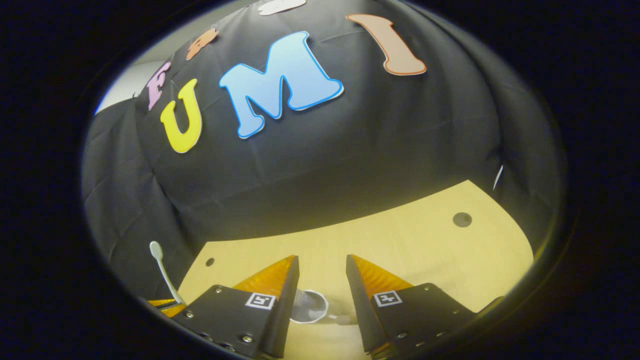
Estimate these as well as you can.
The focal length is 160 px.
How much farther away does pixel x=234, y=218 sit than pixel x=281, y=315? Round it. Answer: 51 cm.
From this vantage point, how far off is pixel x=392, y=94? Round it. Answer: 30 cm.
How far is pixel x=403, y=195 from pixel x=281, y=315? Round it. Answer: 46 cm.
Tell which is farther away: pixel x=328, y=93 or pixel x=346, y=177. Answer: Pixel x=346, y=177.
